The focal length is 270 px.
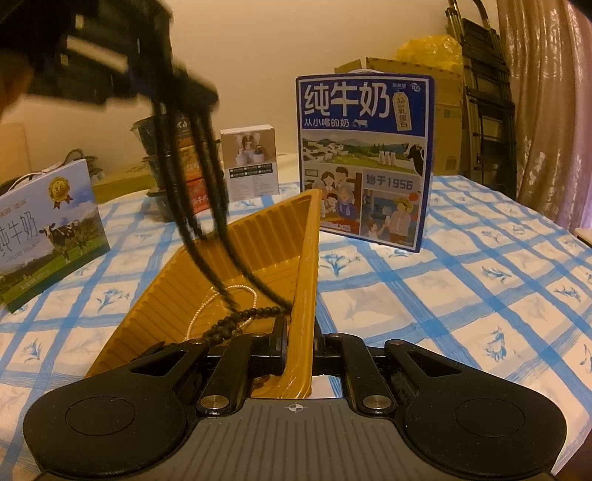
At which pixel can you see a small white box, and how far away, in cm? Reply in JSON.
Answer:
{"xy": [252, 163], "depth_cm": 65.1}

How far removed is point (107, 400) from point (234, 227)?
0.900 feet

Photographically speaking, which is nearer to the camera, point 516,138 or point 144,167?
point 144,167

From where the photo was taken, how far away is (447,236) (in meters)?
0.460

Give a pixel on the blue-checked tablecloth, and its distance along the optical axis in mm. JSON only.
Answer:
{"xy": [463, 289], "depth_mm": 327}

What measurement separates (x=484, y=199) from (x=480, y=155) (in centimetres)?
84.0

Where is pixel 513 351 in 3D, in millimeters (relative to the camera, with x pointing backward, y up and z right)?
(-218, -104, 237)

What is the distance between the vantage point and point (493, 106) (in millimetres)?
1123

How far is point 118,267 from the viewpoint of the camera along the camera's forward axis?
424 millimetres

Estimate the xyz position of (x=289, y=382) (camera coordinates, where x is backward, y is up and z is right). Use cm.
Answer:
(-8.5, -4.2, -0.2)

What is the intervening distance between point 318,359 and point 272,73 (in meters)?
1.284

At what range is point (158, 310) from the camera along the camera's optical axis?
0.803 ft

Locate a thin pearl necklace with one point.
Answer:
[255, 299]

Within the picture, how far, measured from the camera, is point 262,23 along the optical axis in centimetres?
91.1

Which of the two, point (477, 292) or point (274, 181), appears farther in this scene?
point (274, 181)

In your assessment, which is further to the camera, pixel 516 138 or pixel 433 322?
pixel 516 138

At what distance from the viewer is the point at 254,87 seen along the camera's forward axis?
1.058m

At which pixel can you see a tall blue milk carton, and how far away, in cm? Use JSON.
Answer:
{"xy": [365, 155], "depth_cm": 40.1}

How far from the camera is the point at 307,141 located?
0.441 metres

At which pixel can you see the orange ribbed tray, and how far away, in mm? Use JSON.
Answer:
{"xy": [178, 292], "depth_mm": 280}

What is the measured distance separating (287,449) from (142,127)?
0.647 m

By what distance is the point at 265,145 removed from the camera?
0.641 meters

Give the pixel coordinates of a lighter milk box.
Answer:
(44, 229)
